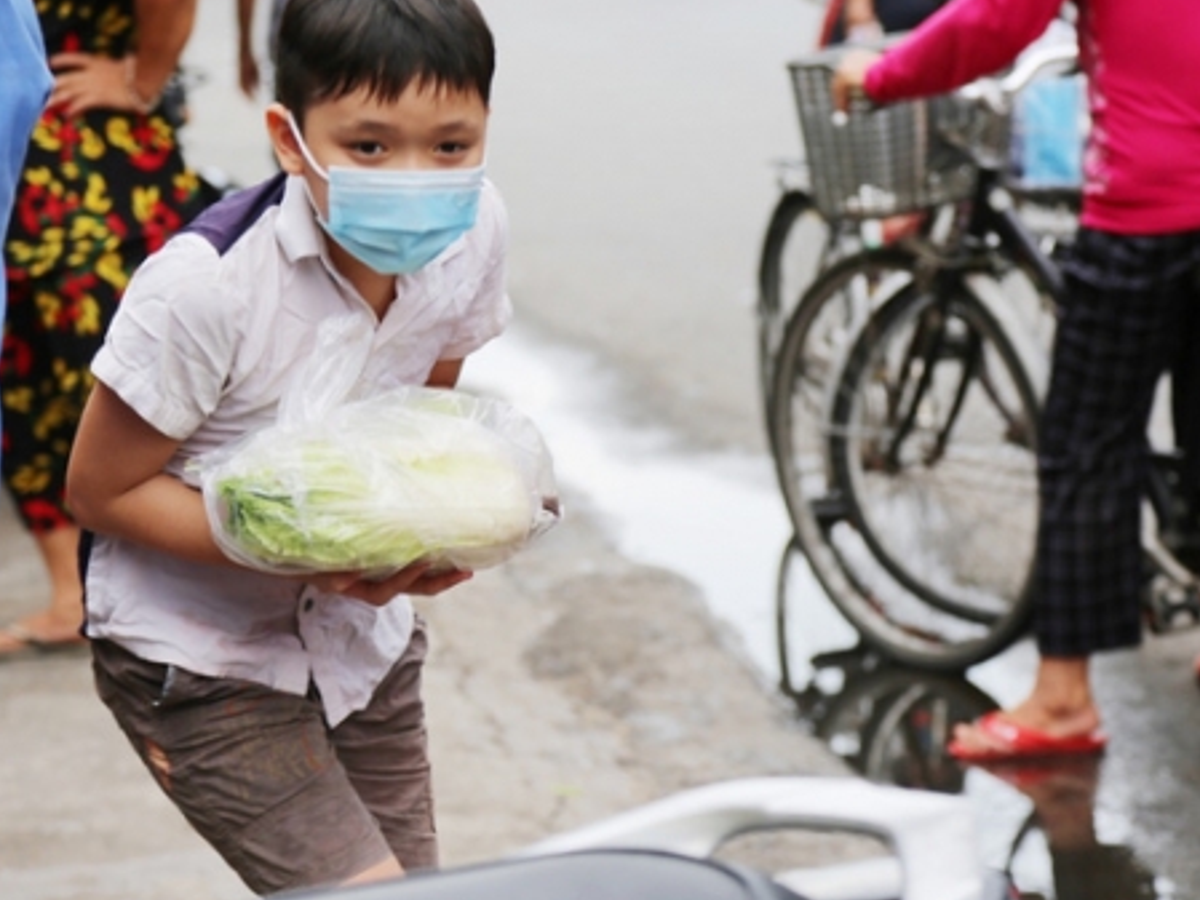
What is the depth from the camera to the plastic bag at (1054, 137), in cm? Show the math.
Edges: (1051, 76), (1048, 186)
True size parallel to the image plane ≈ 25.4 cm
Size in pixels = √((1051 − 1048)² + (186 − 76)²) = 110 px
Focal length ≈ 2320 px
Distance = focal length × true size ÷ size in pixels = 2320 × 25.4 ÷ 110 = 535.7 cm
